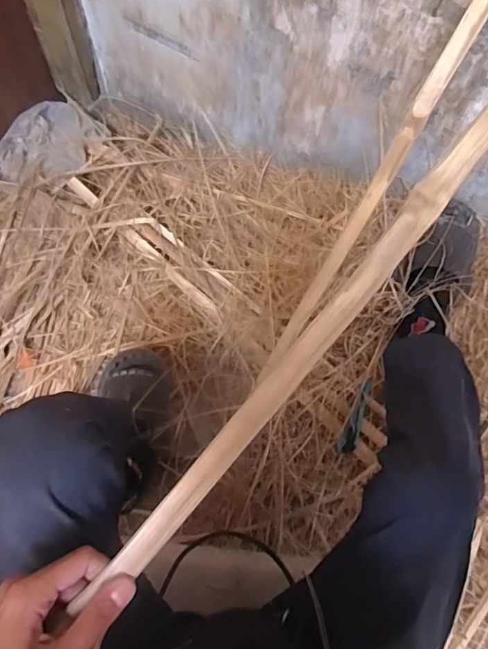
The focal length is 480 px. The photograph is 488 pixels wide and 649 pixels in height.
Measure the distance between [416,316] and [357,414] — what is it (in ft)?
0.651

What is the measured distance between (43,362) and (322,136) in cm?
72.7

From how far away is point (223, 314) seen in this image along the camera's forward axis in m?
0.941

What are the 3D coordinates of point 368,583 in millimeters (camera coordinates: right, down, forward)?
(117, 242, 465)

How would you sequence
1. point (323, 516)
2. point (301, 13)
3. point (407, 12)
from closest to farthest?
point (407, 12) → point (301, 13) → point (323, 516)

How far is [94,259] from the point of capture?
39.85 inches

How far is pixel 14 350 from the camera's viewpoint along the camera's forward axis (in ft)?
3.194

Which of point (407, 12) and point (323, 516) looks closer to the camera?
point (407, 12)

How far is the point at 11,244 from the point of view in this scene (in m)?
1.058

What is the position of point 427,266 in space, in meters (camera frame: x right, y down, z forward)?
(0.315, -0.100, 0.831)

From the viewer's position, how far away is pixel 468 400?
1.896ft

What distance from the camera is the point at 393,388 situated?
68.2 cm

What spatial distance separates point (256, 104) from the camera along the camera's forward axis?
95.8 centimetres

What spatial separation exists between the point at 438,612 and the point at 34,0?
3.923 ft

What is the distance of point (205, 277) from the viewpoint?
0.960 metres

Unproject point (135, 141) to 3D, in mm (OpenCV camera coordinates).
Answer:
(-258, -434, 1109)

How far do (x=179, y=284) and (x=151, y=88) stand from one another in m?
0.485

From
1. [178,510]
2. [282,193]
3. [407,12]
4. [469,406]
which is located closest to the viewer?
[178,510]

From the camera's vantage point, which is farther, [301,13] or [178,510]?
[301,13]

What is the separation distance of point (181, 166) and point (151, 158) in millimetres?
74

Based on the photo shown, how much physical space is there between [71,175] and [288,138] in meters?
0.508

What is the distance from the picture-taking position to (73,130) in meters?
1.133
